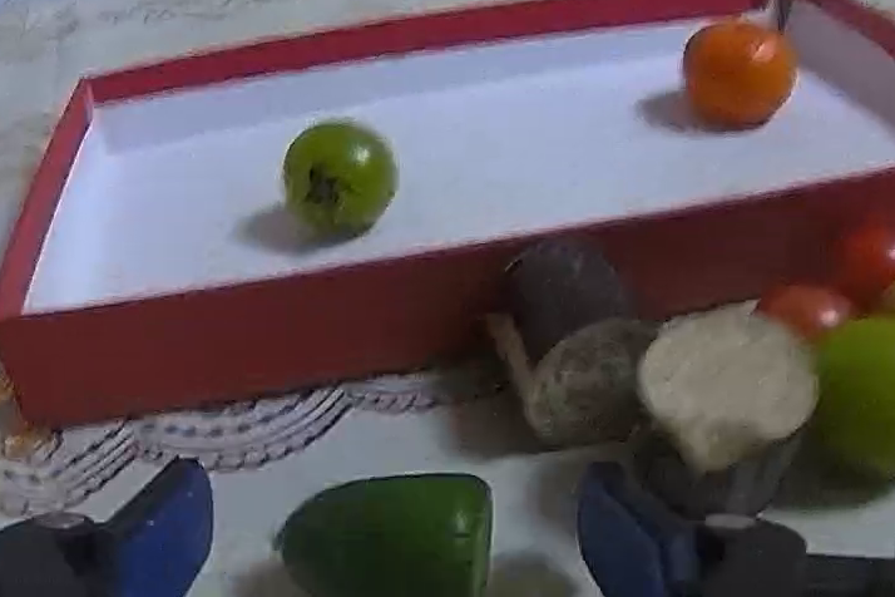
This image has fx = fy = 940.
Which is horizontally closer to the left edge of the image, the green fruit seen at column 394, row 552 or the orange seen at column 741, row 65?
The green fruit
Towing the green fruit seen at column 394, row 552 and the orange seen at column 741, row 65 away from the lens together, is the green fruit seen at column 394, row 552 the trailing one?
Yes
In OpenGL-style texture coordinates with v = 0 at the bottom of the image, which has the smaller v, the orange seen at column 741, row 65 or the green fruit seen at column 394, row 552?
The green fruit
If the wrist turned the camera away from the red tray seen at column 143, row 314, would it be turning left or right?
Right
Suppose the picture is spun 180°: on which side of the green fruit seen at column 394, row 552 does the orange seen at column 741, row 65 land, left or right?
Left
